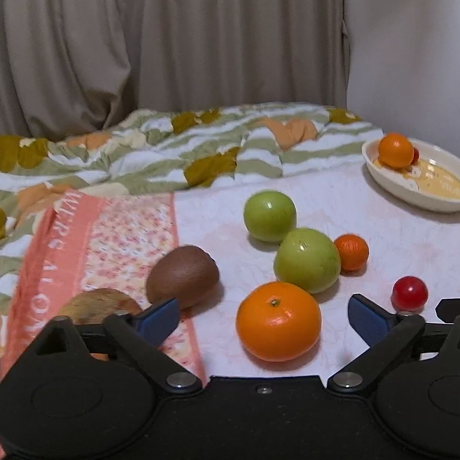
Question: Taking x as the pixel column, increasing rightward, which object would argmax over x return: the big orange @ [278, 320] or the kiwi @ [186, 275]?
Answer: the big orange

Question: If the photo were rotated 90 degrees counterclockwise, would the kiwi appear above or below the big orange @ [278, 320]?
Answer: below

